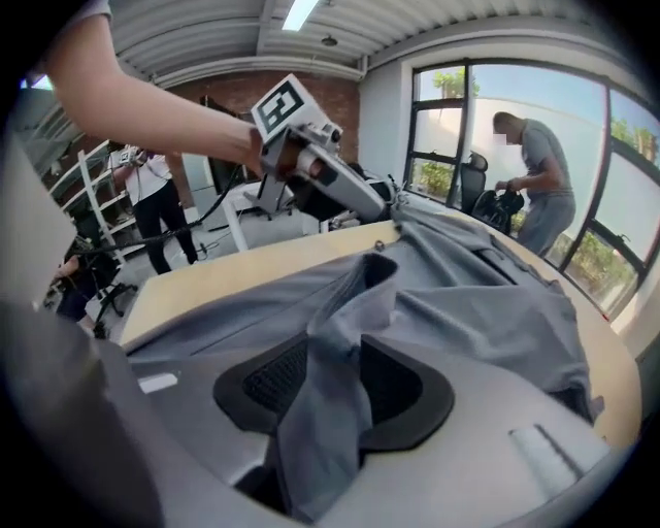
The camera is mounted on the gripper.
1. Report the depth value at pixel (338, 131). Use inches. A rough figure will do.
About 6 in
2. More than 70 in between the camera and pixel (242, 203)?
Yes
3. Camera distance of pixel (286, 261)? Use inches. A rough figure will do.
About 9 in
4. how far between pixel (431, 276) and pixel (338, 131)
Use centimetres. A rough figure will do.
About 24 cm
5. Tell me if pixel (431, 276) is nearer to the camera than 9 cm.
No
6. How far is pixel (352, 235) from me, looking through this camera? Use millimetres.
About 304 mm
